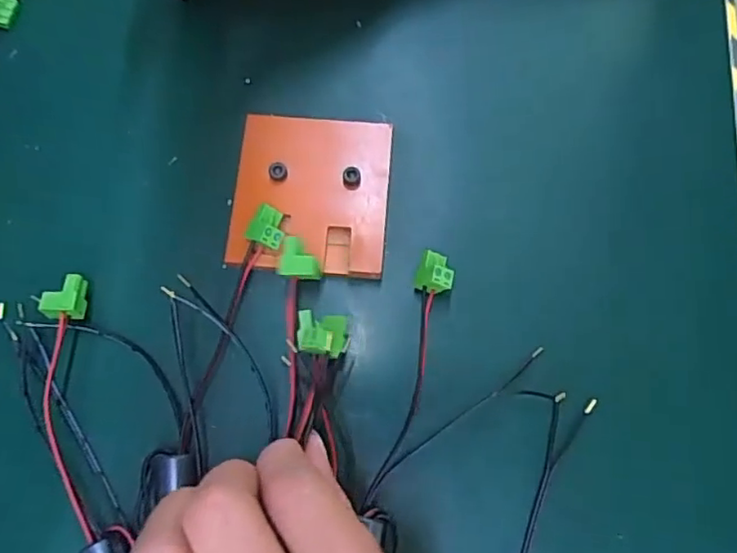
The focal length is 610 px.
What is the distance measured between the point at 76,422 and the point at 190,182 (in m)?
0.123

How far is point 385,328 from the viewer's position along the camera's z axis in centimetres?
28.4

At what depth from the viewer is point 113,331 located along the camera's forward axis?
0.282 meters

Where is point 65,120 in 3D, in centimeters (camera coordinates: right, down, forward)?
(-15.6, -8.0, 31.4)

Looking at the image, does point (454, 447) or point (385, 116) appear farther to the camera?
point (385, 116)

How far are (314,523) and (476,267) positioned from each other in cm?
14.9

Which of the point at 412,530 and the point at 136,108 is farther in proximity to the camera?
the point at 136,108

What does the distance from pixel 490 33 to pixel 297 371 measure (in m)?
0.207

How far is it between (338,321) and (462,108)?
0.435 feet

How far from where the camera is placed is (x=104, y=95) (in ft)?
1.046

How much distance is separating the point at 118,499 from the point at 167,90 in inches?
7.73

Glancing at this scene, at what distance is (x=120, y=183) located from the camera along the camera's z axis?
300 millimetres

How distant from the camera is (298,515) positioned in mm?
189

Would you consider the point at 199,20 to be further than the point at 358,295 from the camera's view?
Yes

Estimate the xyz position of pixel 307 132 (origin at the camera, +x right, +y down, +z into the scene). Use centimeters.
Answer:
(-3.0, -7.0, 29.6)

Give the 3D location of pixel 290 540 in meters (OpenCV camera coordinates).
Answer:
(-0.024, 0.080, 0.186)

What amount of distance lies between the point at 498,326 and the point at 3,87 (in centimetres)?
27.8

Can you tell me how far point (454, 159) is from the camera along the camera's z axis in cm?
30.6

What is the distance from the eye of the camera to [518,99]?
319 mm

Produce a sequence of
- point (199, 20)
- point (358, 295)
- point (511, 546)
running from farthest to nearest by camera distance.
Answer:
1. point (199, 20)
2. point (358, 295)
3. point (511, 546)

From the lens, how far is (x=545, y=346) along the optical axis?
27.8cm

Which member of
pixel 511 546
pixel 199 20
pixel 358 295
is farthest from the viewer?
pixel 199 20

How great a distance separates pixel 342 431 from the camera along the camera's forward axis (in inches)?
10.52
